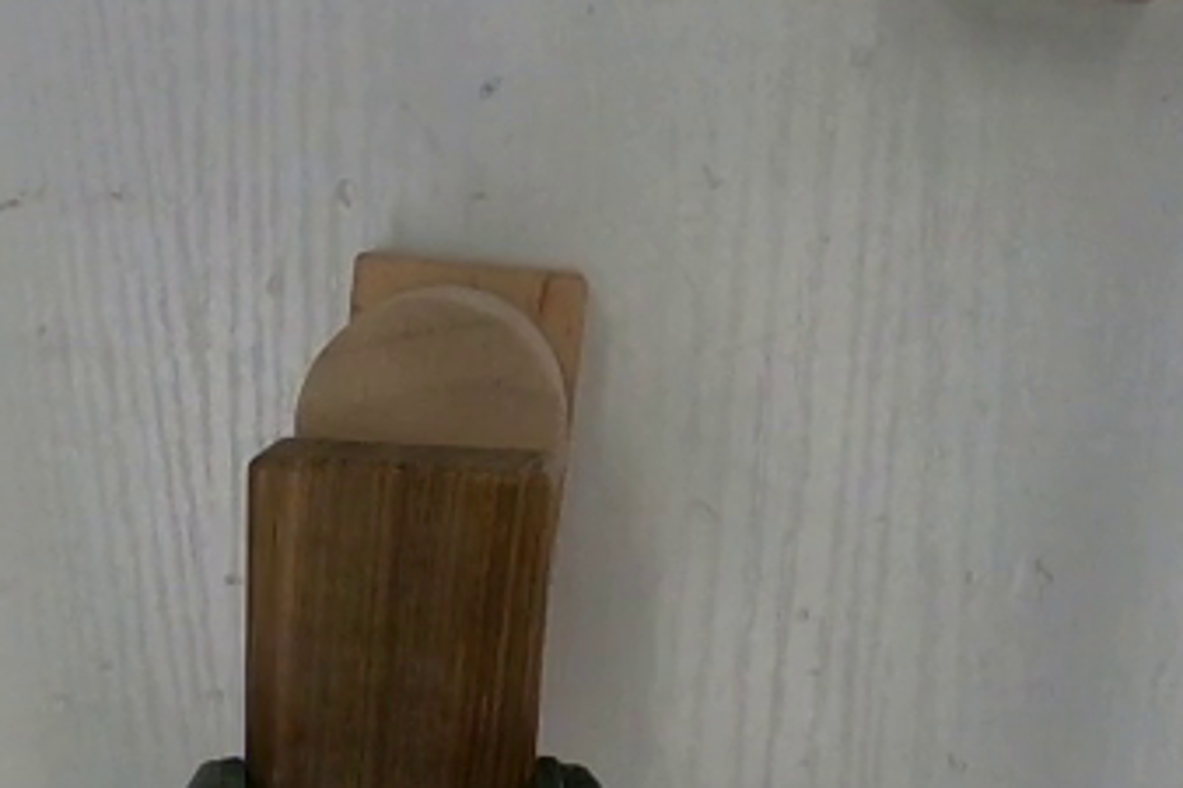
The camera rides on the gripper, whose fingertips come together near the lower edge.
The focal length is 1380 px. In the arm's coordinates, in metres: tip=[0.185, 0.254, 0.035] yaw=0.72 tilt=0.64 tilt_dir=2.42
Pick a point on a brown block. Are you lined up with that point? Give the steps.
Brown block: pixel (393, 656)
Going straight down, the gripper lands at: (407, 758)
Error right in the picture ~ 0.000 m
Error up in the picture ~ 0.016 m
Picture right, in the arm's axes = (cos(yaw), sin(yaw)) = (cos(0.72), sin(0.72)) = (0.752, 0.659)
Picture up, in the arm's axes = (-sin(yaw), cos(yaw)) = (-0.659, 0.752)
Move = error right * picture right + error up * picture up = 0.000 * (0.752, 0.659) + 0.016 * (-0.659, 0.752) = (-0.011, 0.012) m
Target = tip + move = (0.185, 0.254) + (-0.011, 0.012) = (0.174, 0.266) m
Distance to move = sqrt((-0.011)**2 + 0.012**2) = 0.016 m
Lined up (within 0.02 m)? 0.016 < 0.02, so yes
